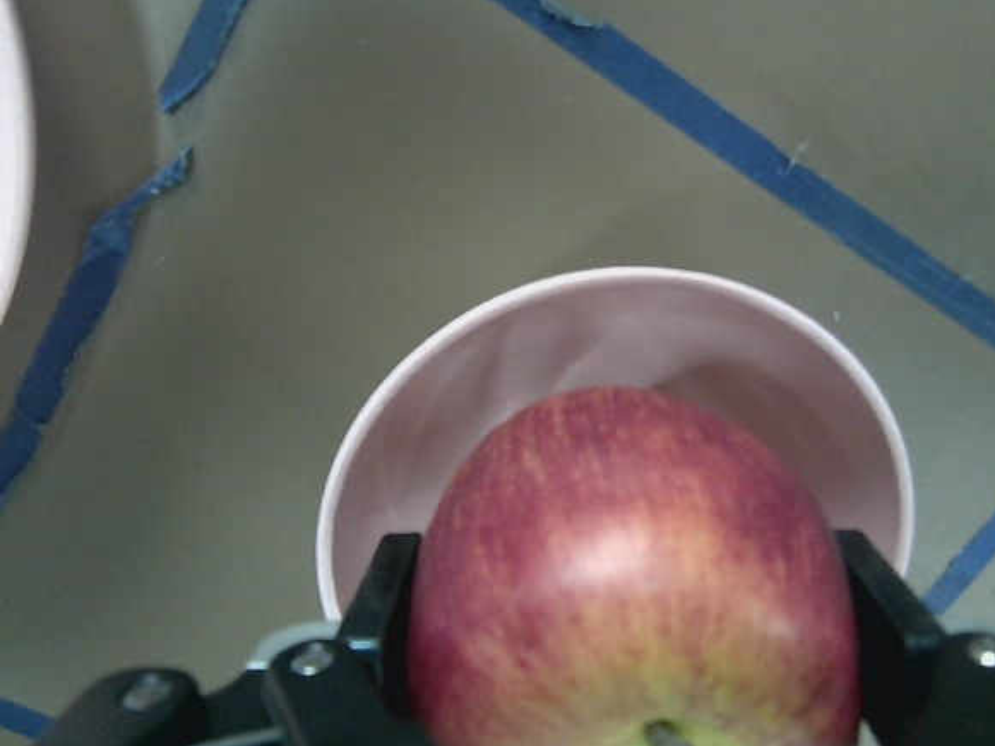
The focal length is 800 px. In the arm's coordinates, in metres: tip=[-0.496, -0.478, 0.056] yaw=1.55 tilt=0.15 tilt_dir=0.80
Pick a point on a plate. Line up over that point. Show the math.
Plate: at (17, 110)
Going straight down, the gripper lands at: (619, 571)
Error right in the picture ≈ -0.108 m
Error up in the picture ≈ 0.091 m
Picture right, in the arm's axes = (cos(yaw), sin(yaw)) = (cos(1.55), sin(1.55)) = (0.021, 1.000)
Picture up, in the arm's axes = (-sin(yaw), cos(yaw)) = (-1.000, 0.021)
Move = error right × picture right + error up × picture up = -0.108 × (0.021, 1.000) + 0.091 × (-1.000, 0.021) = (-0.093, -0.106) m
Goal = tip + move = (-0.496, -0.478) + (-0.093, -0.106) = (-0.589, -0.584) m
Length of the move = √((-0.093)² + (-0.106)²) = 0.141 m
Already lined up (within 0.02 m)? 0.141 ≥ 0.02, so no
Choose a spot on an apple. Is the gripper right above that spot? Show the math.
Apple: at (634, 623)
Going straight down, the gripper lands at: (619, 571)
Error right in the picture ≈ -0.005 m
Error up in the picture ≈ 0.022 m, ignoring height (the point only appears below the landing spot because of the viewpoint)
Picture right, in the arm's axes = (cos(yaw), sin(yaw)) = (cos(1.55), sin(1.55)) = (0.021, 1.000)
Picture up, in the arm's axes = (-sin(yaw), cos(yaw)) = (-1.000, 0.021)
Move = error right × picture right + error up × picture up = -0.005 × (0.021, 1.000) + 0.022 × (-1.000, 0.021) = (-0.022, -0.005) m
Goal = tip + move = (-0.496, -0.478) + (-0.022, -0.005) = (-0.518, -0.483) m
Length of the move = √((-0.022)² + (-0.005)²) = 0.023 m
Lined up (within 0.02 m)? 0.023 ≥ 0.02, so no
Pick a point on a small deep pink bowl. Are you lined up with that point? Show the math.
Small deep pink bowl: at (703, 337)
Going straight down, the gripper lands at: (619, 571)
Error right in the picture ≈ 0.029 m
Error up in the picture ≈ 0.034 m
Picture right, in the arm's axes = (cos(yaw), sin(yaw)) = (cos(1.55), sin(1.55)) = (0.021, 1.000)
Picture up, in the arm's axes = (-sin(yaw), cos(yaw)) = (-1.000, 0.021)
Move = error right × picture right + error up × picture up = 0.029 × (0.021, 1.000) + 0.034 × (-1.000, 0.021) = (-0.033, 0.030) m
Goal = tip + move = (-0.496, -0.478) + (-0.033, 0.030) = (-0.529, -0.448) m
Length of the move = √((-0.033)² + 0.030²) = 0.045 m
Lined up (within 0.02 m)? 0.045 ≥ 0.02, so no
